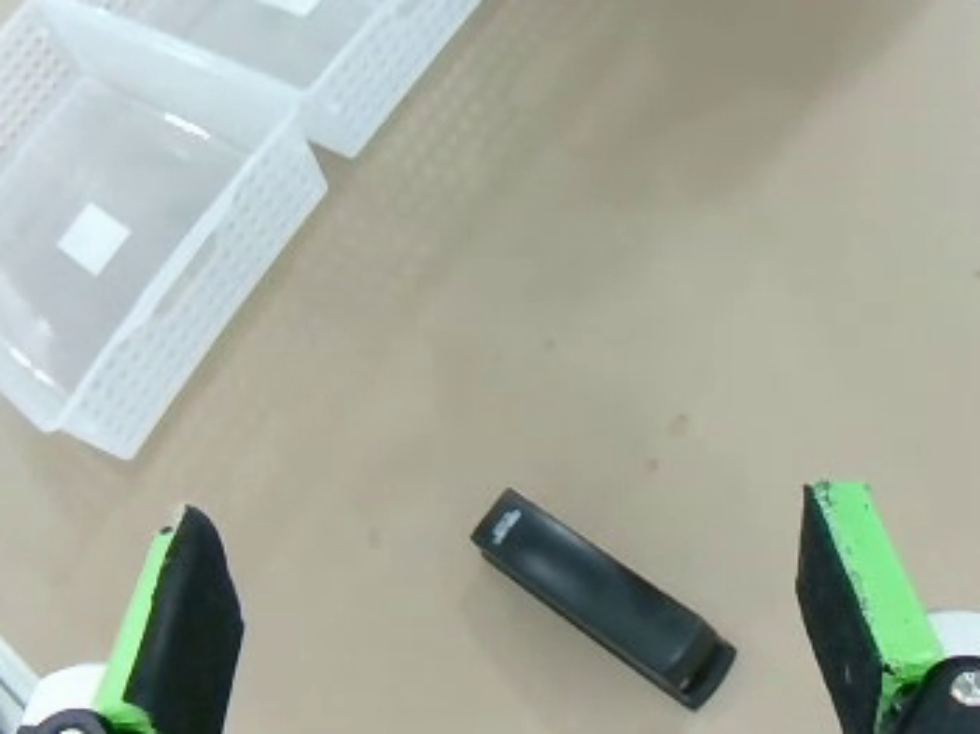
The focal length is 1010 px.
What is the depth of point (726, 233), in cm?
50.7
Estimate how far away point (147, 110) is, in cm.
62.4
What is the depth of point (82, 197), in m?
0.598
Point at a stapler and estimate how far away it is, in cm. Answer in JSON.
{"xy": [600, 603], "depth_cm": 38.9}
